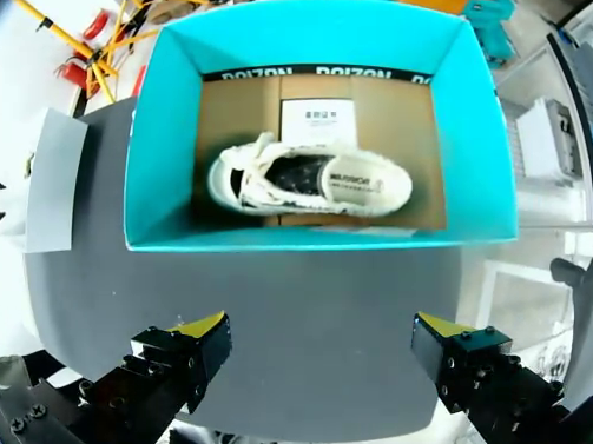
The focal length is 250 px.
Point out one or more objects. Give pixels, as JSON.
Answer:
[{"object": "teal shoebox", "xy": [313, 234]}]

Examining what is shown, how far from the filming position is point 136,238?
0.23 metres

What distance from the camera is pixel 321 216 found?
346 mm

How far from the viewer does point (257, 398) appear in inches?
13.83

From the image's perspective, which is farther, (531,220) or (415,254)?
(531,220)

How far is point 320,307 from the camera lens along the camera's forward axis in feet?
1.13

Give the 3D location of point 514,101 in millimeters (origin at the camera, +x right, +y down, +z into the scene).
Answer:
(1225, -726, 893)

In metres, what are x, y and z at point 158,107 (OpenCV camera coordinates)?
(-0.176, -0.143, 0.255)

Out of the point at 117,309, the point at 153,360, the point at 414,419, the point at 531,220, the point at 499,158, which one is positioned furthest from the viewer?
the point at 531,220

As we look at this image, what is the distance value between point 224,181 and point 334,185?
138 millimetres

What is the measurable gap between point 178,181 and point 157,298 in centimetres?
20.8

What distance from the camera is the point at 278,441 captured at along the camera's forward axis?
34.7cm

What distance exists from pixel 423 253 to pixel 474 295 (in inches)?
32.31

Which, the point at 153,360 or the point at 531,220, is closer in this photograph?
the point at 153,360

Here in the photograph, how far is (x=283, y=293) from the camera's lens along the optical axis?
0.35 m

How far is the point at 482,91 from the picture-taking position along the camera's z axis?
0.20m

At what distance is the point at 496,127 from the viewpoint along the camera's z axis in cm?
19.3

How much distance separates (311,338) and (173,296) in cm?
23.5
